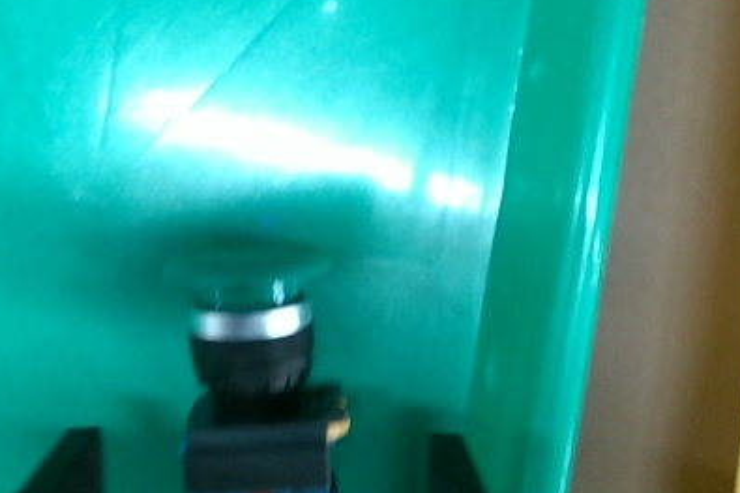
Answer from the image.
Input: how far do I still have to push forward to be even with the green tray at (74, 17)
(in m) Use a full sentence.
Output: The gripper's remaining advance to be level with the green tray at (74, 17) is 0.039 m.
Input: What vertical jog, in the tool frame, puts the fingertips in line with the green tray at (74, 17) in m? Use a full sentence.
Output: In the tool frame, the up-or-down offset from the tool line to the green tray at (74, 17) is 0.104 m up.
Input: Looking at the gripper, is the green tray at (74, 17) off to its left or its right? Use a full sentence.
Output: Measured against the claw, the green tray at (74, 17) lies left.
